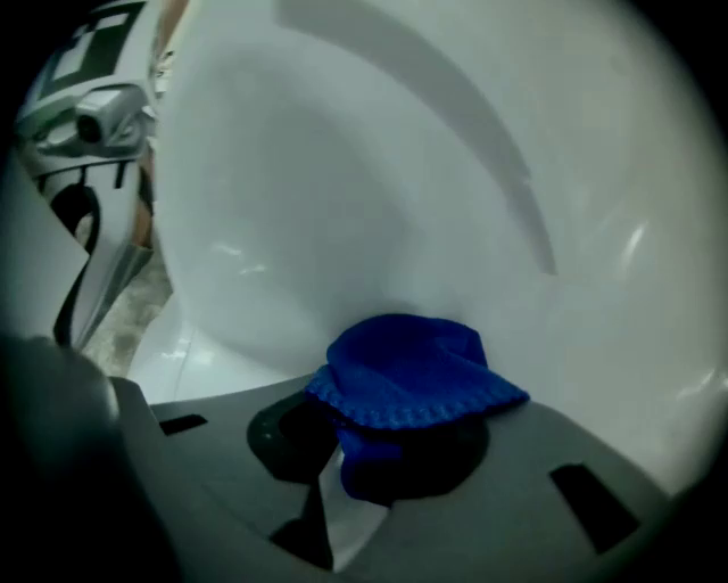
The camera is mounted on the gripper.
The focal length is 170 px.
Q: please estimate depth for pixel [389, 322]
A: It's about 4 in away.
